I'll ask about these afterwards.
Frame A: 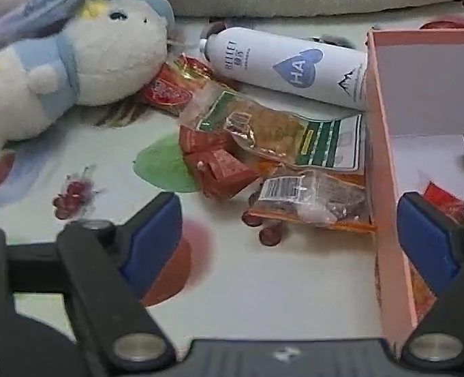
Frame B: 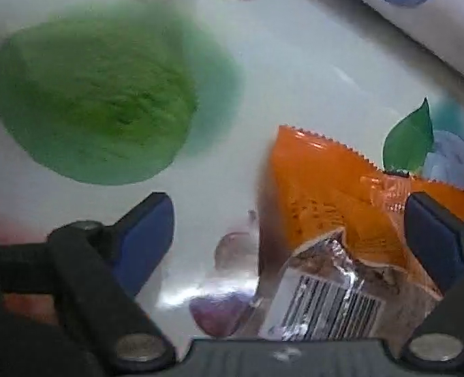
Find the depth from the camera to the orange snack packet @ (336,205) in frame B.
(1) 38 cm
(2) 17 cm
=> 2
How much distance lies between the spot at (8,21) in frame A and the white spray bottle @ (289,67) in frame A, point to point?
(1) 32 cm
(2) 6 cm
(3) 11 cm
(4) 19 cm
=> 1
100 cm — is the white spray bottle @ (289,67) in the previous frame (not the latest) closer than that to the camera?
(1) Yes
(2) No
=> 1
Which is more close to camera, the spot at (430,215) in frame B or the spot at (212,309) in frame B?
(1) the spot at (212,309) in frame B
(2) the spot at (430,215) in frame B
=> 2
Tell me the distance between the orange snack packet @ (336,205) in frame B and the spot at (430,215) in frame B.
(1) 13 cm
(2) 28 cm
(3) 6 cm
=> 3
